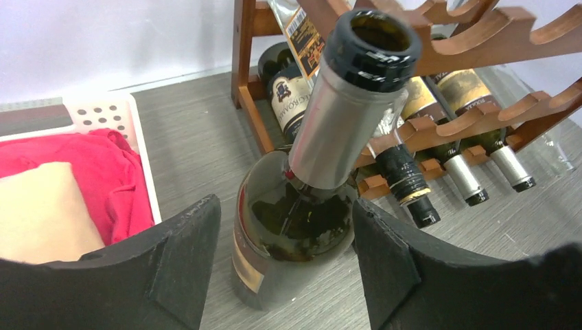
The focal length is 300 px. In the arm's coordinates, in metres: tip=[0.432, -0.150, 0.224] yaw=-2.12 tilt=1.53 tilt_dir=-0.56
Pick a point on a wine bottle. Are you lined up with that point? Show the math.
Wine bottle: at (298, 194)
Going straight down, the gripper lands at: (286, 202)
Error right in the picture ≈ 0.004 m
Error up in the picture ≈ 0.000 m
Picture right, in the arm's axes = (cos(yaw), sin(yaw)) = (cos(-2.12), sin(-2.12)) = (-0.522, -0.853)
Picture up, in the arm's axes = (-sin(yaw), cos(yaw)) = (0.853, -0.522)
Move = error right × picture right + error up × picture up = 0.004 × (-0.522, -0.853) + 0.000 × (0.853, -0.522) = (-0.002, -0.003) m
Goal = tip + move = (0.432, -0.150) + (-0.002, -0.003) = (0.430, -0.153) m
Distance to move = √((-0.002)² + (-0.003)²) = 0.004 m
Lined up (within 0.02 m)? 0.004 < 0.02, so yes
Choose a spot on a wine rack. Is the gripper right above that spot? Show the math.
Wine rack: at (493, 39)
Going straight down, the gripper lands at: (286, 202)
Error right in the picture ≈ 0.130 m
Error up in the picture ≈ 0.106 m
Picture right, in the arm's axes = (cos(yaw), sin(yaw)) = (cos(-2.12), sin(-2.12)) = (-0.522, -0.853)
Picture up, in the arm's axes = (-sin(yaw), cos(yaw)) = (0.853, -0.522)
Move = error right × picture right + error up × picture up = 0.130 × (-0.522, -0.853) + 0.106 × (0.853, -0.522) = (0.023, -0.166) m
Goal = tip + move = (0.432, -0.150) + (0.023, -0.166) = (0.455, -0.316) m
Distance to move = √(0.023² + (-0.166)²) = 0.168 m
Lined up (within 0.02 m)? 0.168 ≥ 0.02, so no
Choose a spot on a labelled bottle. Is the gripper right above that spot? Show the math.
Labelled bottle: at (423, 106)
Going straight down, the gripper lands at: (286, 202)
Error right in the picture ≈ 0.214 m
Error up in the picture ≈ 0.245 m
Picture right, in the arm's axes = (cos(yaw), sin(yaw)) = (cos(-2.12), sin(-2.12)) = (-0.522, -0.853)
Picture up, in the arm's axes = (-sin(yaw), cos(yaw)) = (0.853, -0.522)
Move = error right × picture right + error up × picture up = 0.214 × (-0.522, -0.853) + 0.245 × (0.853, -0.522) = (0.097, -0.310) m
Goal = tip + move = (0.432, -0.150) + (0.097, -0.310) = (0.529, -0.460) m
Distance to move = √(0.097² + (-0.310)²) = 0.325 m
Lined up (within 0.02 m)? 0.325 ≥ 0.02, so no
